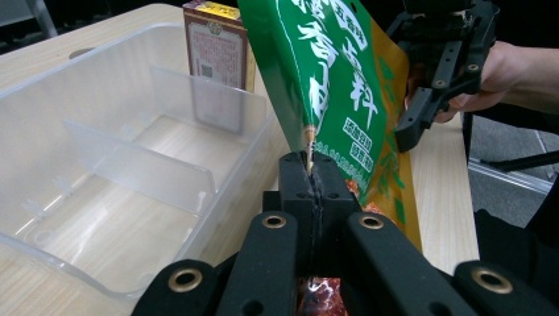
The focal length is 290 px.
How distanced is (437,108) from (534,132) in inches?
79.17

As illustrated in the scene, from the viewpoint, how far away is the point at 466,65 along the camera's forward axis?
0.650ft

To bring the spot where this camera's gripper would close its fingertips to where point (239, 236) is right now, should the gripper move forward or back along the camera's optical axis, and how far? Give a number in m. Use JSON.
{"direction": "forward", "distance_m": 0.116}

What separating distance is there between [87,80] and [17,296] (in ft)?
0.52

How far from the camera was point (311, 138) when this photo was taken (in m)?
0.10

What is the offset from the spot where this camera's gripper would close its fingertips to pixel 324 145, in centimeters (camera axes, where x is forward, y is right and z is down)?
(0.3, 0.8, -1.2)

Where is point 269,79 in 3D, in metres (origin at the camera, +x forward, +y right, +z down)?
(0.117, -0.003, -0.032)

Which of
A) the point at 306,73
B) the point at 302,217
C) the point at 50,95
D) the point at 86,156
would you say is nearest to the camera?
the point at 302,217

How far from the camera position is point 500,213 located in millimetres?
1168

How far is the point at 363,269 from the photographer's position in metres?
0.06

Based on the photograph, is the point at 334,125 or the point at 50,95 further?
the point at 50,95

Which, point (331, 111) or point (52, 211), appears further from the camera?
point (52, 211)

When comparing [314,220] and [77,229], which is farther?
[77,229]

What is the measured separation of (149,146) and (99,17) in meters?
2.23

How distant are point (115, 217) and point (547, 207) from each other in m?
0.54

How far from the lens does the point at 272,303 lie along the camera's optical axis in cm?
4.8

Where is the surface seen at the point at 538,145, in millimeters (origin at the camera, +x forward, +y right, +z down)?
(1540, 1417, -65)

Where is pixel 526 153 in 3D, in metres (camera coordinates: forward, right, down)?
(1.481, 1.301, -0.021)

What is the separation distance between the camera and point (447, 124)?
387 millimetres

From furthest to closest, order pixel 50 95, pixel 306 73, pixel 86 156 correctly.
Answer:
pixel 86 156
pixel 50 95
pixel 306 73

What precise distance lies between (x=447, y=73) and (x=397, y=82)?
32 millimetres

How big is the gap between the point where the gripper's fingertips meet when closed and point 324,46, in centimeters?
5.1

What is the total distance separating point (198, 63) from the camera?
10.51 inches

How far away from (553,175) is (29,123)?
1.89 m

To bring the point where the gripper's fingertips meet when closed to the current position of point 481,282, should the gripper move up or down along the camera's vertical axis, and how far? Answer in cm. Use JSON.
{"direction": "down", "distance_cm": 1.7}

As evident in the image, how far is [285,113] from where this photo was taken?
0.12 metres

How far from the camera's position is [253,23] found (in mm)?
108
